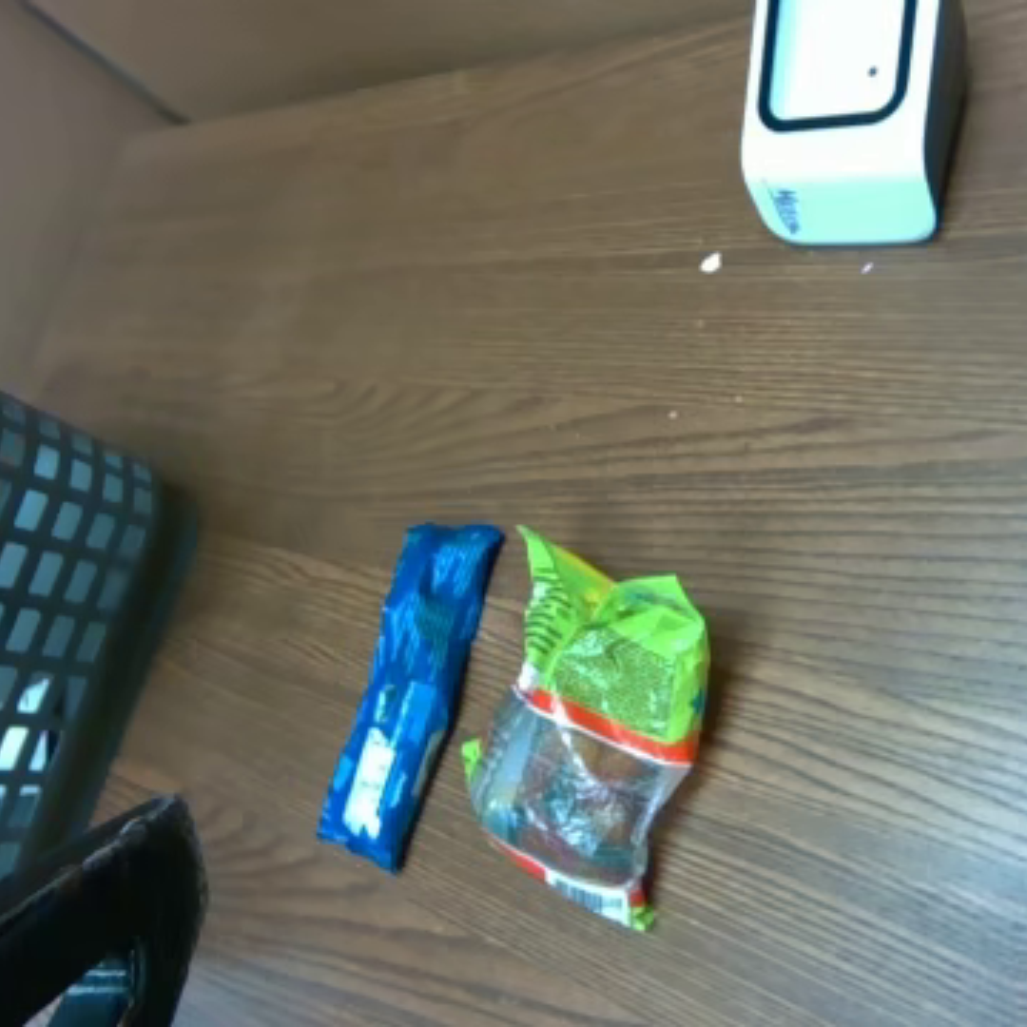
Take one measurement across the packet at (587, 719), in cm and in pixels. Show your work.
Physical span ≈ 13.6 cm
Endpoints: (545, 881), (623, 583)
Span in the image = √((623 − 545)² + (881 − 583)²) = 308 px
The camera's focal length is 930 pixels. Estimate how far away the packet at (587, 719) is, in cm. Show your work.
Depth = focal length × physical span ÷ span in the image = 930 × 13.6 ÷ 308 = 41.1 cm
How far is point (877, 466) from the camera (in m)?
0.424
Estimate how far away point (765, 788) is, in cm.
40.4
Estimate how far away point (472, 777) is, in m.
0.426
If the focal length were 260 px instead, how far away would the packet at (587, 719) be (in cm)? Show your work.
Depth = focal length × physical span ÷ span in the image = 260 × 13.6 ÷ 308 = 11.5 cm
